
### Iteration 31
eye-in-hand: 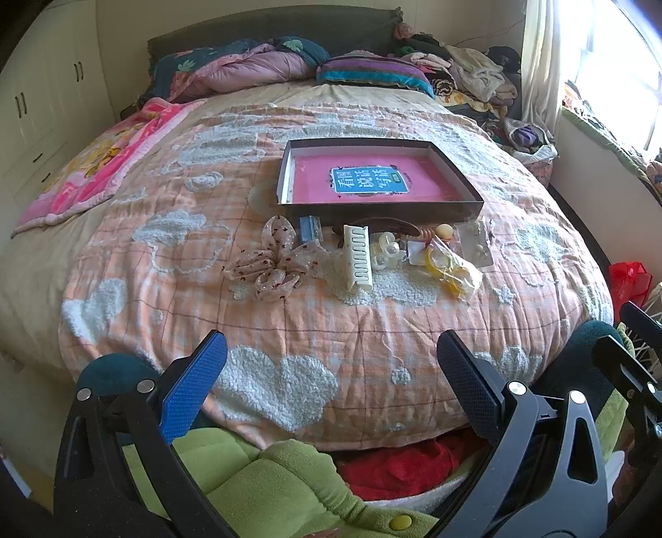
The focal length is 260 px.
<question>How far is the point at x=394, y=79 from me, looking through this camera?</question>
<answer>102.2 centimeters</answer>
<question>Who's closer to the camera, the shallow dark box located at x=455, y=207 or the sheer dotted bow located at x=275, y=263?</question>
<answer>the sheer dotted bow</answer>

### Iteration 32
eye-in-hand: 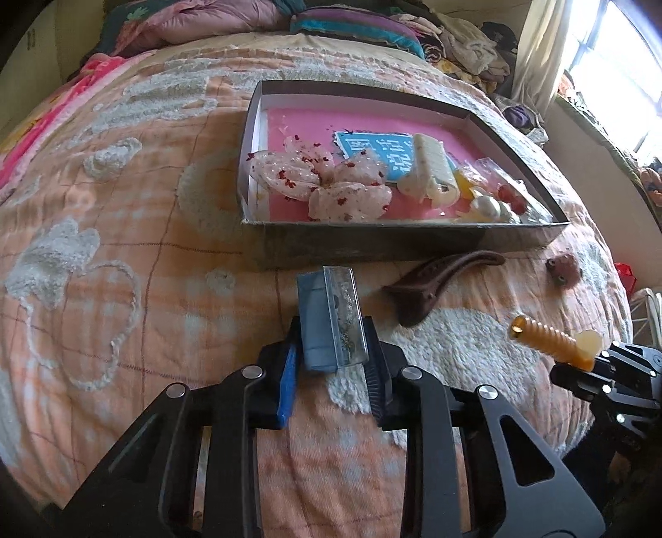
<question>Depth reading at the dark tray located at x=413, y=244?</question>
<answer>14.2 centimeters</answer>

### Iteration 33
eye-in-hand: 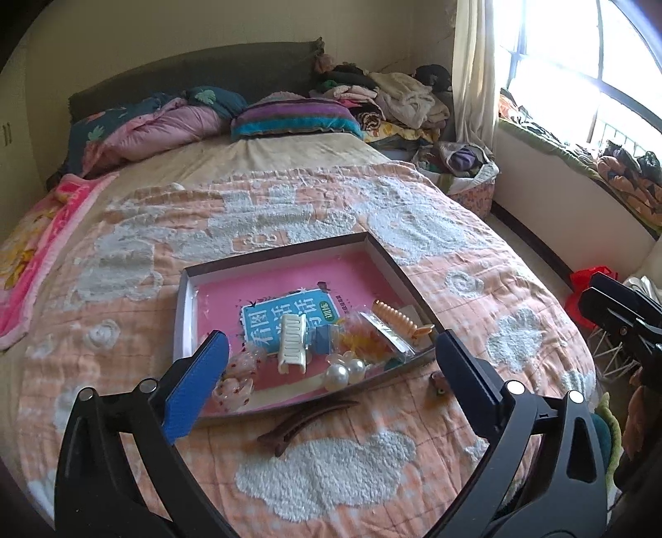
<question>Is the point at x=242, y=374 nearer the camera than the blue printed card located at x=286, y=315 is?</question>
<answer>yes</answer>
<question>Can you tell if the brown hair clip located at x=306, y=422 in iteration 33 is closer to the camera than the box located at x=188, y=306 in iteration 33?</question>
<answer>yes</answer>
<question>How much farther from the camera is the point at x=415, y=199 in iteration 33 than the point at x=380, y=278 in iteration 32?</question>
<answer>45.6 centimeters</answer>
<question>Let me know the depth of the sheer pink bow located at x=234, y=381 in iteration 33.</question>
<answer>22.2 centimeters</answer>
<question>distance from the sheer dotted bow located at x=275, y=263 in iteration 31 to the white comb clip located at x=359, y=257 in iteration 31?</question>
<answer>9.3 centimeters</answer>
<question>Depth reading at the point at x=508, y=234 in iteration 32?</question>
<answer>15.4 centimeters</answer>
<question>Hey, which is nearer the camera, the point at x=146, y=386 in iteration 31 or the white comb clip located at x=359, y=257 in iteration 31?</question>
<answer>the point at x=146, y=386 in iteration 31</answer>
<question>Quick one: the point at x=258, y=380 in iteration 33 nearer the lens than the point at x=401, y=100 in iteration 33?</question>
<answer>yes</answer>
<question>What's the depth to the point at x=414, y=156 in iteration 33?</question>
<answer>151.2 centimeters</answer>
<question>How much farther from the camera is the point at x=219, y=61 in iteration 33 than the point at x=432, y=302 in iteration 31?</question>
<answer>102.3 centimeters</answer>
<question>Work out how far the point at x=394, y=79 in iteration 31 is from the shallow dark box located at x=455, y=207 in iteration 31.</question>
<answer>111.6 centimeters</answer>
